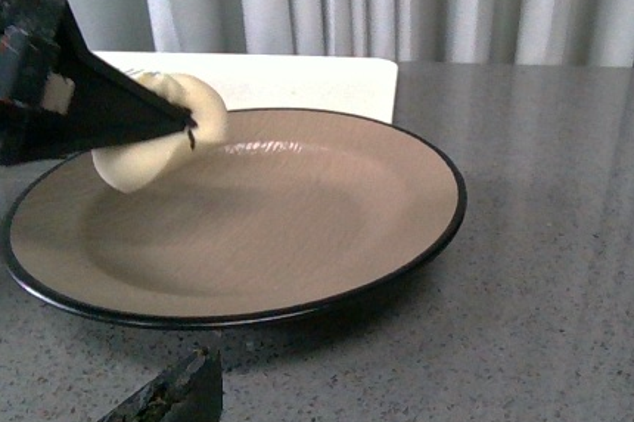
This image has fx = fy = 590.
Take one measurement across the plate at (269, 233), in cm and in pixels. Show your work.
True span ≈ 21.1 cm
Opposite edges: (1, 252), (465, 186)
Apparent span = √((465 - 1)² + (252 - 186)²) = 469 px
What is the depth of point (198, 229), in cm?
32.6
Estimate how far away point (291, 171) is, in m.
0.37
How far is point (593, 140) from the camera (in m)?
0.51
